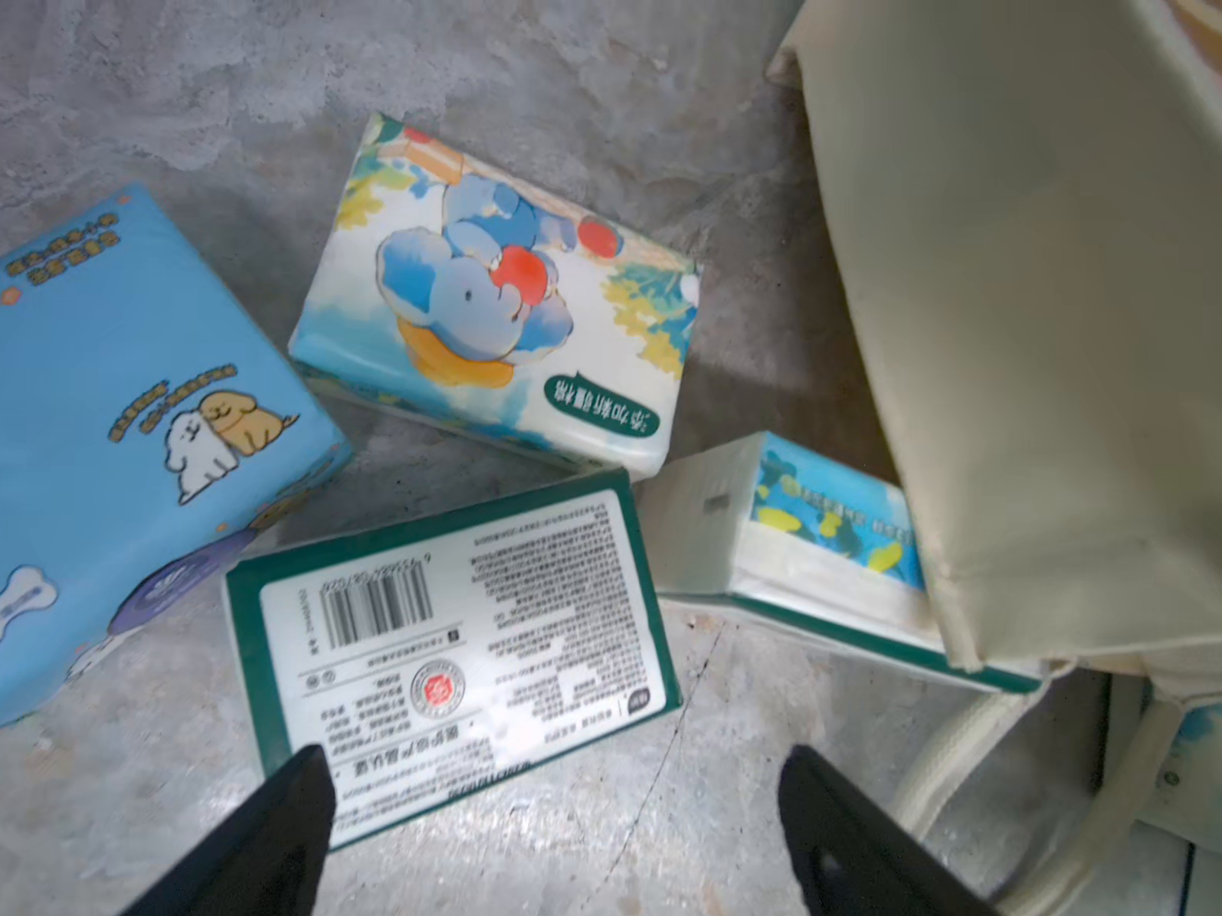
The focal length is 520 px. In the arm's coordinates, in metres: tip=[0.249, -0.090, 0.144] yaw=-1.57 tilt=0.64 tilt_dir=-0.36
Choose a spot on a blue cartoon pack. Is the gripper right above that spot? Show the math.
Blue cartoon pack: at (496, 314)
Spot straight below the gripper: (494, 661)
Gap right in the picture ≈ -0.001 m
Gap up in the picture ≈ 0.112 m
Picture right, in the arm's axes = (cos(yaw), sin(yaw)) = (cos(-1.57), sin(-1.57)) = (0.001, -1.000)
Picture up, in the arm's axes = (-sin(yaw), cos(yaw)) = (1.000, 0.001)
Move = gap right * picture right + gap up * picture up = -0.001 * (0.001, -1.000) + 0.112 * (1.000, 0.001) = (0.112, 0.001) m
Target = tip + move = (0.249, -0.090) + (0.112, 0.001) = (0.361, -0.089) m
Distance to move = sqrt(0.112^2 + 0.001^2) = 0.112 m
Lined up (within 0.02 m)? 0.112 >= 0.02, so no
